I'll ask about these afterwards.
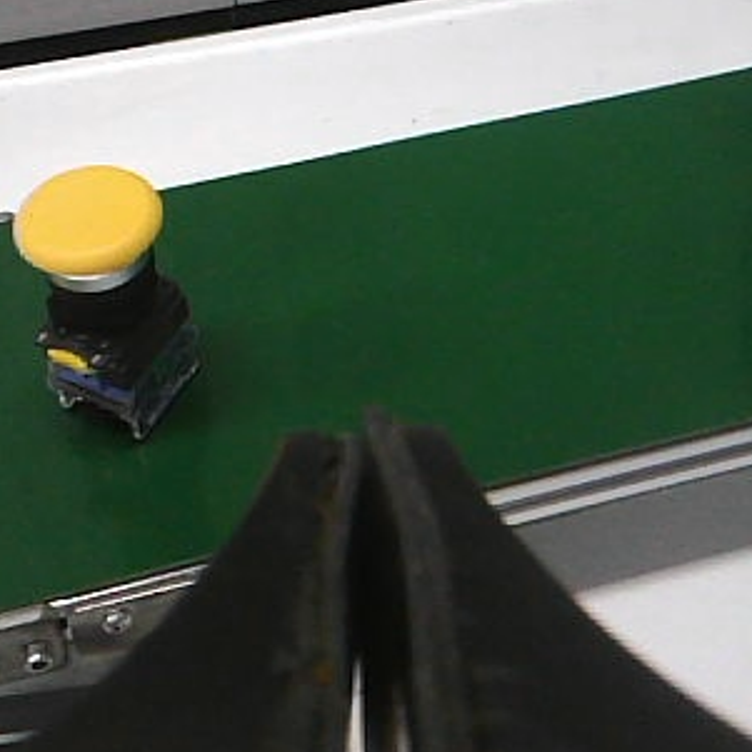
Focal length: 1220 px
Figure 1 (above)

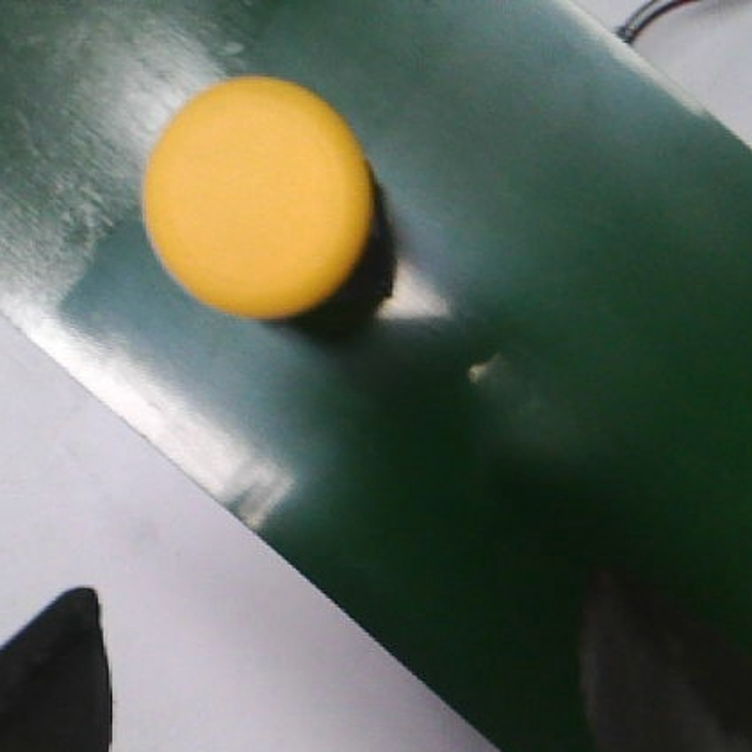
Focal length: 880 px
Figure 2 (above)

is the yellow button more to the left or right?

left

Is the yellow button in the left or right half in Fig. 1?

left

